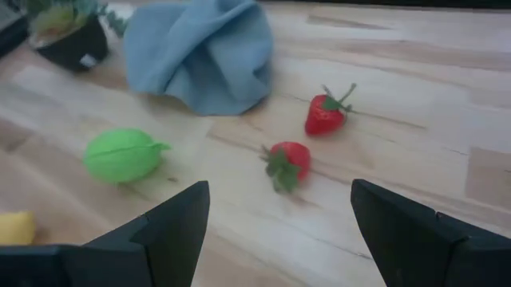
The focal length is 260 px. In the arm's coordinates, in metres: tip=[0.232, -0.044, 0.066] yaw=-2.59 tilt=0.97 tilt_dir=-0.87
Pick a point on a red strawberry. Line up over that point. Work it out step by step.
Red strawberry: at (327, 115)
Going straight down, the gripper lands at: (297, 241)
Error right in the picture: about 0.033 m
Error up in the picture: about 0.090 m
Picture right, in the arm's axes = (cos(yaw), sin(yaw)) = (cos(-2.59), sin(-2.59)) = (-0.852, -0.524)
Picture up, in the arm's axes = (-sin(yaw), cos(yaw)) = (0.524, -0.852)
Move = error right * picture right + error up * picture up = 0.033 * (-0.852, -0.524) + 0.090 * (0.524, -0.852) = (0.019, -0.094) m
New position = tip + move = (0.232, -0.044) + (0.019, -0.094) = (0.251, -0.138) m
Distance to move = sqrt(0.019^2 + (-0.094)^2) = 0.096 m
Already lined up (within 0.02 m)? 0.096 >= 0.02, so no
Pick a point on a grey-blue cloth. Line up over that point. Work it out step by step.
Grey-blue cloth: at (200, 41)
Going straight down, the gripper lands at: (297, 241)
Error right in the picture: about -0.079 m
Error up in the picture: about 0.190 m
Picture right, in the arm's axes = (cos(yaw), sin(yaw)) = (cos(-2.59), sin(-2.59)) = (-0.852, -0.524)
Picture up, in the arm's axes = (-sin(yaw), cos(yaw)) = (0.524, -0.852)
Move = error right * picture right + error up * picture up = -0.079 * (-0.852, -0.524) + 0.190 * (0.524, -0.852) = (0.167, -0.120) m
New position = tip + move = (0.232, -0.044) + (0.167, -0.120) = (0.399, -0.164) m
Distance to move = sqrt(0.167^2 + (-0.120)^2) = 0.206 m
Already lined up (within 0.02 m)? 0.206 >= 0.02, so no
